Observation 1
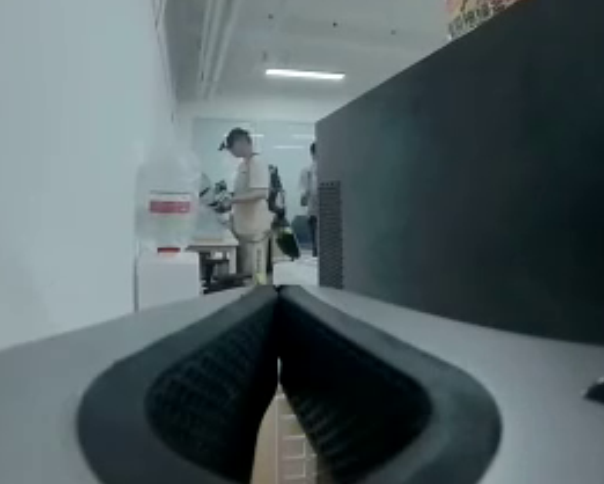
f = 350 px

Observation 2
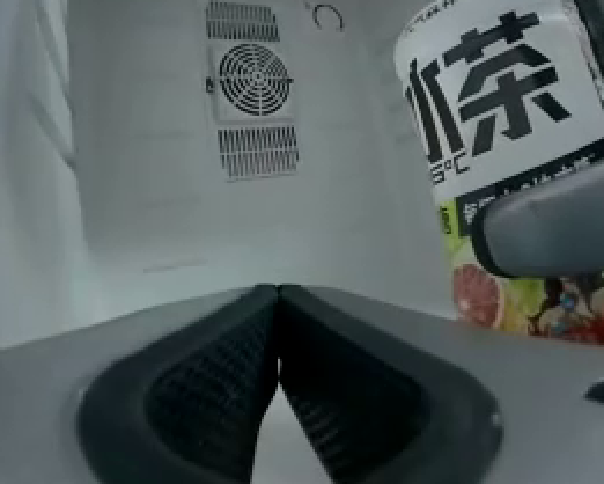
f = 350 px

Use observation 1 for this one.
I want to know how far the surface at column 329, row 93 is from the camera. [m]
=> 5.480 meters
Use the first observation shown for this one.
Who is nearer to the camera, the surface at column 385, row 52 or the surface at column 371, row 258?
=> the surface at column 371, row 258
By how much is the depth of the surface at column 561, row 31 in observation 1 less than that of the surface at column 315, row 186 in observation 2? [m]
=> 0.269 meters
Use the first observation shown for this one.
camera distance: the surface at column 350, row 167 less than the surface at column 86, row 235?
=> yes
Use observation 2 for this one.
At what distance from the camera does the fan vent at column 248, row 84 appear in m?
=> 0.326 meters
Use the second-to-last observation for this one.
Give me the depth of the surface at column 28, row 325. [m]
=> 0.485 meters
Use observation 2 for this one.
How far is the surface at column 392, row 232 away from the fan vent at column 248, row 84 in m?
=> 0.242 meters
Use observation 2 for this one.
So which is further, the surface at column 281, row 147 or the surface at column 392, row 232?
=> the surface at column 392, row 232
